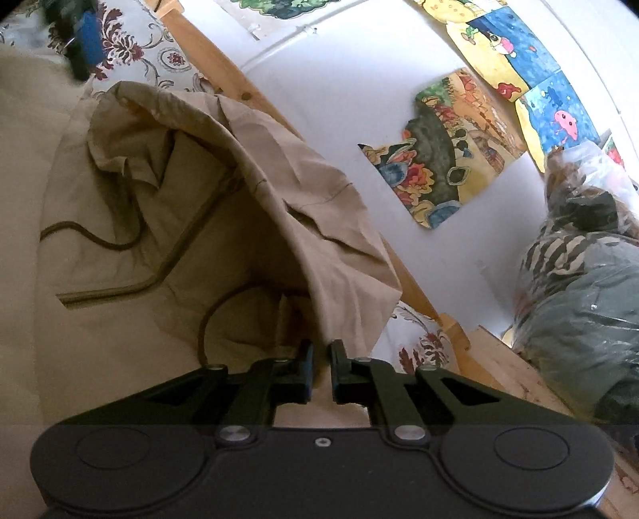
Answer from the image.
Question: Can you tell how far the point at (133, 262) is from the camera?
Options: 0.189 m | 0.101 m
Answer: 0.189 m

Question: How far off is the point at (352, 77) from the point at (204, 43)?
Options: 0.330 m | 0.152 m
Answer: 0.330 m

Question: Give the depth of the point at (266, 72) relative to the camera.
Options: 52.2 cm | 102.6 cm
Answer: 52.2 cm

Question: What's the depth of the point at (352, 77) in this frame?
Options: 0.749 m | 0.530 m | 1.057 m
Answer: 0.530 m

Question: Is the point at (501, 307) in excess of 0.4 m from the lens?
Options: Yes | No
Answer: Yes

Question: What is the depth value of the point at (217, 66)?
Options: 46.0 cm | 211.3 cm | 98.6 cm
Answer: 46.0 cm

